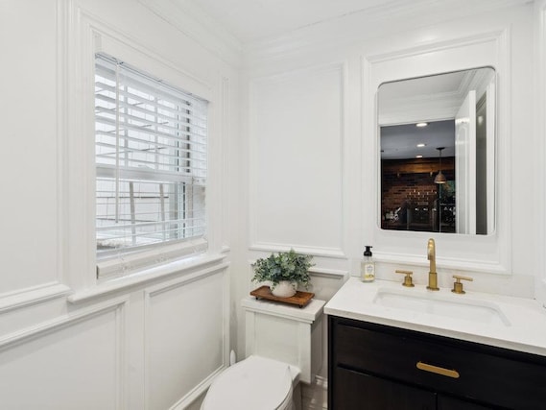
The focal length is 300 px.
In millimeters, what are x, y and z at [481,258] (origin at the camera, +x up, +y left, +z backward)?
(-273, -1057, -1531)

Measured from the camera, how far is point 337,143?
186 centimetres

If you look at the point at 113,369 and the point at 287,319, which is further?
the point at 287,319

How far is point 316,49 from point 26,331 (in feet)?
6.49

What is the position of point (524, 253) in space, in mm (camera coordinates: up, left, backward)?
(-235, -1205, -1443)

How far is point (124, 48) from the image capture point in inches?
52.7

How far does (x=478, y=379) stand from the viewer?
1.09 m

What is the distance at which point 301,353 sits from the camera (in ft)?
5.48

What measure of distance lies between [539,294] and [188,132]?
192cm

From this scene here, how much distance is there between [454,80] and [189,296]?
1.85m

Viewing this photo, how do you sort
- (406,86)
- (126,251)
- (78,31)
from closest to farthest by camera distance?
(78,31) < (126,251) < (406,86)

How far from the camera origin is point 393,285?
1639mm

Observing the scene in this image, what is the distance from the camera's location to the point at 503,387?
105 centimetres

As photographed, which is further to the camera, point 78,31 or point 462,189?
point 462,189

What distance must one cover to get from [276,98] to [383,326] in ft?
4.98

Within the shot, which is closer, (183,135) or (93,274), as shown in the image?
(93,274)

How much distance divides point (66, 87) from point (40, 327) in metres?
0.86

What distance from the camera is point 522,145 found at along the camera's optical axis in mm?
1443

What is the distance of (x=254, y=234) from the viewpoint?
7.02ft

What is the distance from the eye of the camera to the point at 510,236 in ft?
4.80

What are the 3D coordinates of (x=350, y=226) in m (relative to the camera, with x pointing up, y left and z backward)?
(-0.13, -0.47, -1.82)

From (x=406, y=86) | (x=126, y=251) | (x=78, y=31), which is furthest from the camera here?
(x=406, y=86)

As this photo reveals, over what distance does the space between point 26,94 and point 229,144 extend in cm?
117
